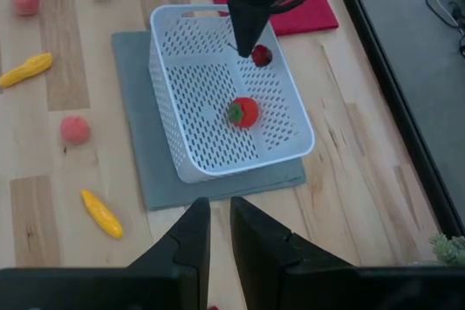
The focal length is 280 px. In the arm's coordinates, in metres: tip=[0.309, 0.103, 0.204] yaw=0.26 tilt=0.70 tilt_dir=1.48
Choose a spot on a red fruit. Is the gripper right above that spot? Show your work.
Red fruit: at (242, 108)
Going straight down, the gripper lands at: (146, 230)
Offset right in the image: about 0.109 m
Offset up in the image: about 0.149 m
Image right, in the arm's axes = (cos(yaw), sin(yaw)) = (cos(0.26), sin(0.26)) = (0.966, 0.257)
Image up, in the arm's axes = (-sin(yaw), cos(yaw)) = (-0.257, 0.966)
Move = offset right * image right + offset up * image up = 0.109 * (0.966, 0.257) + 0.149 * (-0.257, 0.966) = (0.067, 0.172) m
New position = tip + move = (0.309, 0.103) + (0.067, 0.172) = (0.376, 0.275) m
Length of the move = sqrt(0.067^2 + 0.172^2) = 0.185 m
Lined up (within 0.02 m)? 0.185 >= 0.02, so no
